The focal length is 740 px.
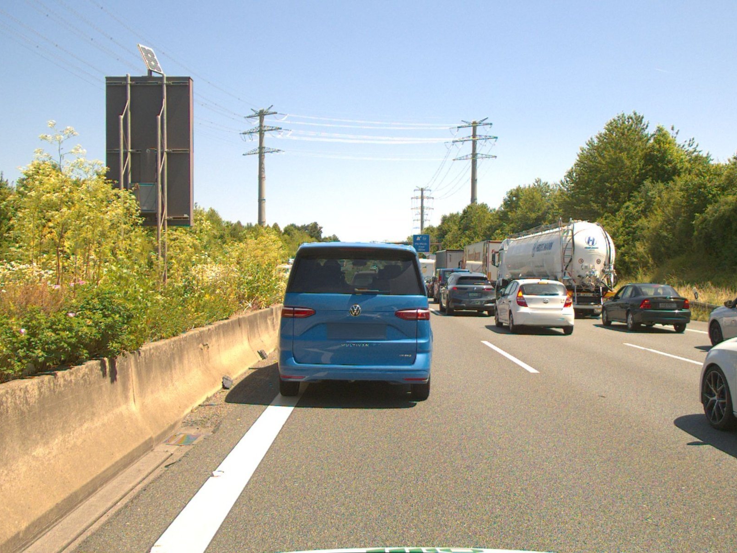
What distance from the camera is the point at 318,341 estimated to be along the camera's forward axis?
8.54 metres

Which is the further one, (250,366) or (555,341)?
(555,341)

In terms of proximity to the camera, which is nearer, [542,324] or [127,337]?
[127,337]

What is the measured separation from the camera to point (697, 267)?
4596 cm

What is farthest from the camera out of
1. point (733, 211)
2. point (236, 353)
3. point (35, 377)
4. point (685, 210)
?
point (685, 210)

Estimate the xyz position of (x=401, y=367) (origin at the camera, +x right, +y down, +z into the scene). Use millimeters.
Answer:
(384, 985, 8477)

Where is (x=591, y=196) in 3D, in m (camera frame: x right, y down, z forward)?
(19.59, -6.69, 64.78)

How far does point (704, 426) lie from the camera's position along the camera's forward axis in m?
7.68

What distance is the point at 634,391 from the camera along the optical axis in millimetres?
10032

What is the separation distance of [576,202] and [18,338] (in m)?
70.3

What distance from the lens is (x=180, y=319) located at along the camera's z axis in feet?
28.0

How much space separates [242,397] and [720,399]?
17.8 ft

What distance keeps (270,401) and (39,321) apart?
392 centimetres

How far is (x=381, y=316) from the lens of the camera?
28.0 feet

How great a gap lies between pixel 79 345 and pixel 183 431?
6.50 feet

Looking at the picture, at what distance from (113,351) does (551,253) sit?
26842 millimetres

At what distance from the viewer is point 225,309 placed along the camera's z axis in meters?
11.3

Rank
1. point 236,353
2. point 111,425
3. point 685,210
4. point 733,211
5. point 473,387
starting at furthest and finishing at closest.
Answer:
point 685,210 > point 733,211 > point 236,353 > point 473,387 > point 111,425

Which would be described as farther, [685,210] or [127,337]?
[685,210]

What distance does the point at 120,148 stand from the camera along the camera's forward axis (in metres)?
10.9

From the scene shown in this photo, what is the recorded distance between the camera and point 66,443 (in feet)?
17.1

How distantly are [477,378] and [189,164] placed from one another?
5282mm

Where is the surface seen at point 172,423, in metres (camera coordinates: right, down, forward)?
(-1.91, 1.37, 7.30)
